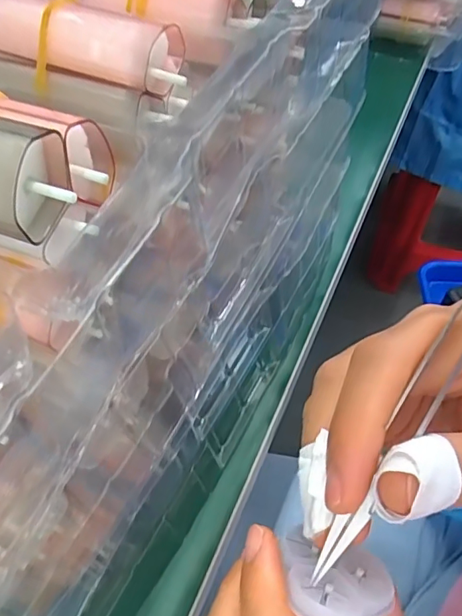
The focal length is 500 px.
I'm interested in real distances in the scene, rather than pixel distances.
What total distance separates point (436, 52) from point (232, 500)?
459 millimetres

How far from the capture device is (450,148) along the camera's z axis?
98.8 centimetres

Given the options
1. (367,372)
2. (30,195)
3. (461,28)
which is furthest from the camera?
(461,28)

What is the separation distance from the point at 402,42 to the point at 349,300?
73.3 centimetres

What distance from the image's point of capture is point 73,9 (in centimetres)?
15.2

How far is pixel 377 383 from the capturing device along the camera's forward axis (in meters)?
0.134

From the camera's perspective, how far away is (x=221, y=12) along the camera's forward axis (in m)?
0.173

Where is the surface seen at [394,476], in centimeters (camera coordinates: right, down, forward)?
(3.9, 4.1, 11.8)

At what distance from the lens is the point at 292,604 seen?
13.1cm

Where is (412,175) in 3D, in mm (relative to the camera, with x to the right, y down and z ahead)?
(370, -260, 1086)

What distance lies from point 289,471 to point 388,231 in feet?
2.847

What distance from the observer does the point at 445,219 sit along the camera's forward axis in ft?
4.788

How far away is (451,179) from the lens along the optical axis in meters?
1.042

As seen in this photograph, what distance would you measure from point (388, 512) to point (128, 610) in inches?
5.52

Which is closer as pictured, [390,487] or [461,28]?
[390,487]

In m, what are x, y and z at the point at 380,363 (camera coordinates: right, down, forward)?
(0.040, 0.016, 0.136)

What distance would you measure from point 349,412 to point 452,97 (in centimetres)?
94.6

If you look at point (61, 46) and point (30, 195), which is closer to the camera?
point (30, 195)

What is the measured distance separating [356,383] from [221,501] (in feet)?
0.427

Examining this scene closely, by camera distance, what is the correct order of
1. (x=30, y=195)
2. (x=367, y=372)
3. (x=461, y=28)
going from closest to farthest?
1. (x=30, y=195)
2. (x=367, y=372)
3. (x=461, y=28)

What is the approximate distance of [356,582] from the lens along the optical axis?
0.142m

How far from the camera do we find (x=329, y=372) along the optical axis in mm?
153
